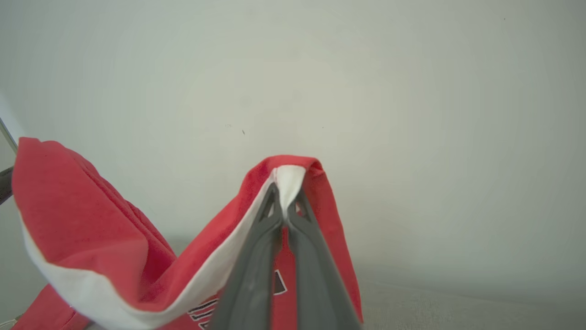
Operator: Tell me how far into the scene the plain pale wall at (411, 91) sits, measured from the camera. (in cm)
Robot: 31.1 cm.
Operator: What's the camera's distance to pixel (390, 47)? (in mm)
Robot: 302 mm.
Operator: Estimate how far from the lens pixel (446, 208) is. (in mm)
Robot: 352 mm.
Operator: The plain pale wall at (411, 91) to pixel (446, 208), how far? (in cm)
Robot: 19.1 cm.
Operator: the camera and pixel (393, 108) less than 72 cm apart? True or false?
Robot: True.
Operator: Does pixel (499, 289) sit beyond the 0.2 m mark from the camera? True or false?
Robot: True.
